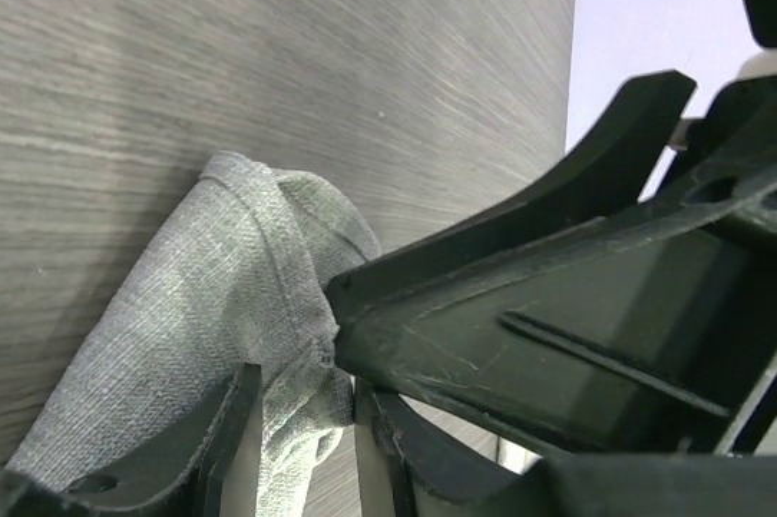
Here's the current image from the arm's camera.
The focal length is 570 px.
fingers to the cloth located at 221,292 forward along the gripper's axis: 12 millimeters
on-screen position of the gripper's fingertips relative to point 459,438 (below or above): above
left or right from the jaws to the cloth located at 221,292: left
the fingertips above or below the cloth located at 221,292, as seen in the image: below
